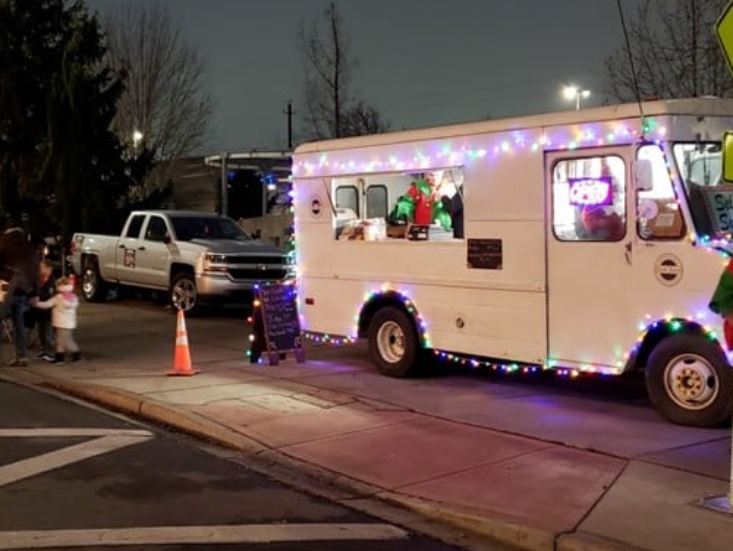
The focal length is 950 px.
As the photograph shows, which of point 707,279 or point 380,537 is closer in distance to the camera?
point 380,537

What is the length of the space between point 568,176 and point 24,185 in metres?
20.4

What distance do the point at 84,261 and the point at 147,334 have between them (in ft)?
20.4

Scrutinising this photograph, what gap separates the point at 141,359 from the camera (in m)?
12.7

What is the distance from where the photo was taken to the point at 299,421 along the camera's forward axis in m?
8.83

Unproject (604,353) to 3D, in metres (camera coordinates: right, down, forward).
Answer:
(2.17, 0.71, 8.72)

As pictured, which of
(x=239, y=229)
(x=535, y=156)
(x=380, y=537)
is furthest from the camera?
(x=239, y=229)

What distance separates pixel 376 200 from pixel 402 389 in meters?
2.24

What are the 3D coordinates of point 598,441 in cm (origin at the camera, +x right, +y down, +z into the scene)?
(190, 136, 786)

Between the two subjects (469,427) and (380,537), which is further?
(469,427)

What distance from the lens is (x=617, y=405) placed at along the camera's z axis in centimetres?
941

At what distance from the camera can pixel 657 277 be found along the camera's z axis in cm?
830

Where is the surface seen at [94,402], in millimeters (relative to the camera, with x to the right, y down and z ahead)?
(-2981, 1388, 10336)

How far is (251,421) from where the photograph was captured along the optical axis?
8.86 m

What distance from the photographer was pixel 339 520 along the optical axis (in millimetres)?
6198

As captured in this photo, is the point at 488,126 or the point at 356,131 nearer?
the point at 488,126

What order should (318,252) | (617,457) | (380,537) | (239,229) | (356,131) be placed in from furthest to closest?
1. (356,131)
2. (239,229)
3. (318,252)
4. (617,457)
5. (380,537)

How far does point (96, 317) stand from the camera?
58.3 feet

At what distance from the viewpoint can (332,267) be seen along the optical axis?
11.6m

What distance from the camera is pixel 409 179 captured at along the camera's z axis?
10.6 metres

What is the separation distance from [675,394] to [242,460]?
3764mm

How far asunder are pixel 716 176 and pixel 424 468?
3730 millimetres

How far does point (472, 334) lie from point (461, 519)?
3.94 m
